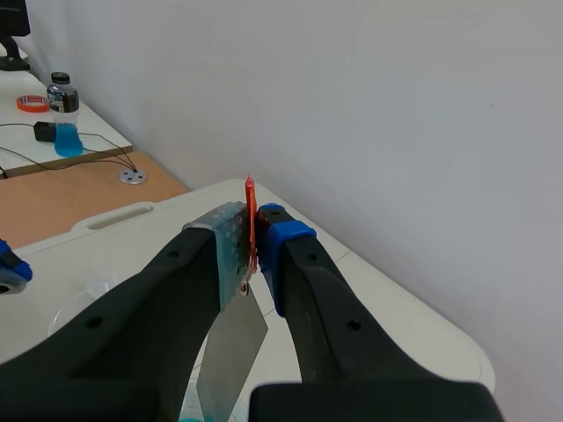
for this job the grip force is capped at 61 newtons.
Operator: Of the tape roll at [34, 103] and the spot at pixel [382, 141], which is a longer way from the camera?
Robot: the tape roll at [34, 103]
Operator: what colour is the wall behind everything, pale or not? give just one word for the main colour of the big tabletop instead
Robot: white
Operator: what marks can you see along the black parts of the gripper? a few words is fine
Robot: small round screw holes
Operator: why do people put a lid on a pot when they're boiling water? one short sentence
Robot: a lid keeps the heat in so the water boils faster.
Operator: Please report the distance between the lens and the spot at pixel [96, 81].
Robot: about 1131 mm
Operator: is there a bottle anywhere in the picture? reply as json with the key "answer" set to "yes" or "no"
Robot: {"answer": "yes"}
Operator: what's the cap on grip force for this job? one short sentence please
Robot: the grip force is capped at 61 newtons.
